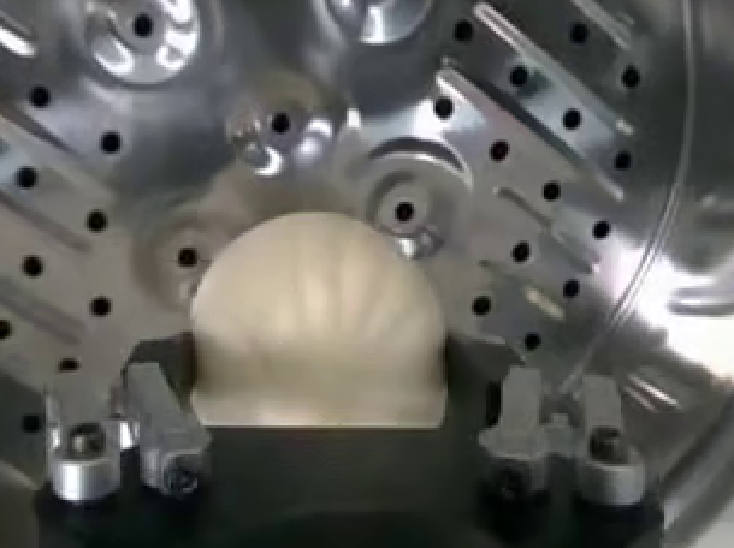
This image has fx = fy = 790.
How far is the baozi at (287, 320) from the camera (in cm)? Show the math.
Physical span: about 7.0 cm
Opposite edges: (191, 320), (444, 320)
Span in the image = 444 - 191 = 253 px
Depth = focal length * physical span / span in the image = 790 * 7.0 / 253 = 21.9 cm
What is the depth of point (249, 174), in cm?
24.8
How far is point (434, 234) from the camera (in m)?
0.263
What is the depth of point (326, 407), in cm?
20.5
